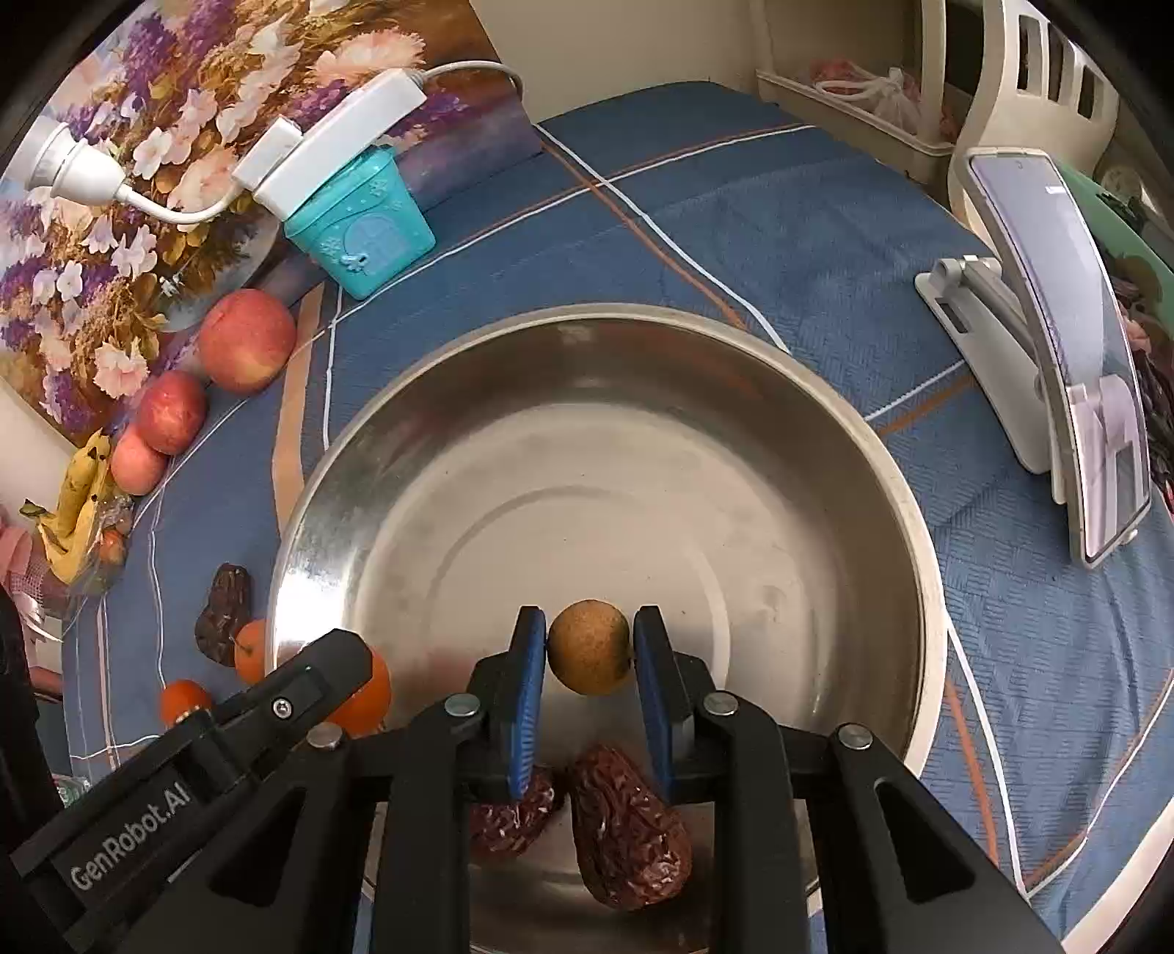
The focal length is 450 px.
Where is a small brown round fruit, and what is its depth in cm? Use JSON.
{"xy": [591, 646], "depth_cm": 11.0}
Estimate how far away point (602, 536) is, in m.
0.156
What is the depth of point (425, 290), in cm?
23.0
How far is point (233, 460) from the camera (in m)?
0.234
